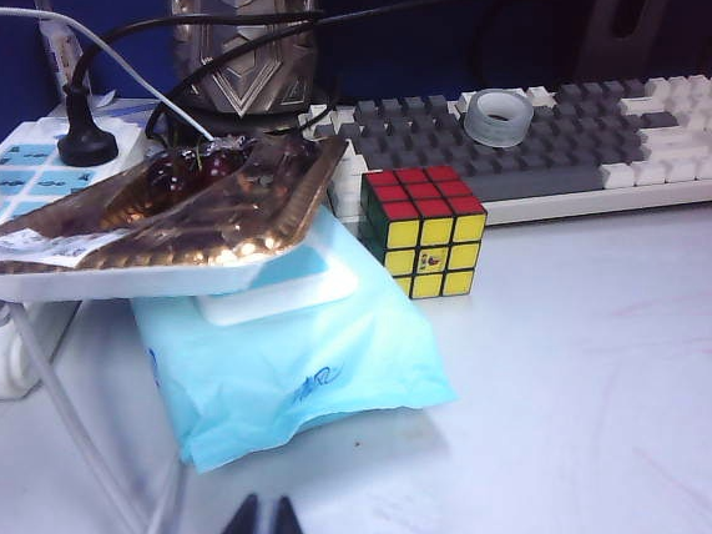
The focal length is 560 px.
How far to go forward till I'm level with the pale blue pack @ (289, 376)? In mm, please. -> roughly 121 millimetres
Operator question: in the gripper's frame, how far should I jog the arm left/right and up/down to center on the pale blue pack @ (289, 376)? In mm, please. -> 6 millimetres to the left; 70 millimetres down
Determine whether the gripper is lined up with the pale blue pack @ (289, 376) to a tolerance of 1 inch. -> no
